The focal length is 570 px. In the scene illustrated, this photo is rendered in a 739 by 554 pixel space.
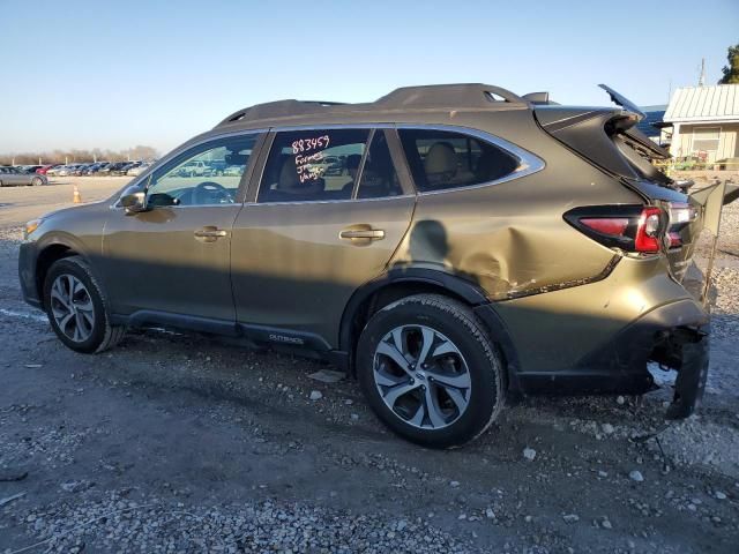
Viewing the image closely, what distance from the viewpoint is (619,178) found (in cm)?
278

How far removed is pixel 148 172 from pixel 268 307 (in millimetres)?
1579

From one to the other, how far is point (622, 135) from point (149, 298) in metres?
3.37

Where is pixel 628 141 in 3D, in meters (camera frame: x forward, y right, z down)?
(3.37, 1.52, -0.80)

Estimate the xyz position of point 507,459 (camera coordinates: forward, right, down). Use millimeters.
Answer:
(3102, 744, 987)

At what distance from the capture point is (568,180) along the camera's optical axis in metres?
2.84

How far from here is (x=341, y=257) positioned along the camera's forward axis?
3.32 m

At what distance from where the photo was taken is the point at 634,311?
2682mm

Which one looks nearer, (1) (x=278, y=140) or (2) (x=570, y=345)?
(2) (x=570, y=345)

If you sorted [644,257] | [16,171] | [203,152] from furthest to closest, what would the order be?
[16,171] > [203,152] > [644,257]

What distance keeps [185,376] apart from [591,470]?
2.86 metres

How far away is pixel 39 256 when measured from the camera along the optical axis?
4770 millimetres

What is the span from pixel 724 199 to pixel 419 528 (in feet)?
9.24

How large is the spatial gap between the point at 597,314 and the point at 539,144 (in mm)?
911

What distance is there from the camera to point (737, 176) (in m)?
25.2

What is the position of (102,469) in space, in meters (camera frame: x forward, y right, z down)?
(3.05, -1.42, 1.02)

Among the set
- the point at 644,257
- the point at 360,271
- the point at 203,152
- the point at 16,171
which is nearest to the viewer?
the point at 644,257

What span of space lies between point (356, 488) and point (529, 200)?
1678mm

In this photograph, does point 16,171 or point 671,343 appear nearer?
point 671,343

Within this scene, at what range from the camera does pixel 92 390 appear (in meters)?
4.07

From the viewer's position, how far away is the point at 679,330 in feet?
9.07

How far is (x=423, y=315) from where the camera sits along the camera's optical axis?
121 inches

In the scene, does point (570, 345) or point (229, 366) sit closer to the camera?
point (570, 345)
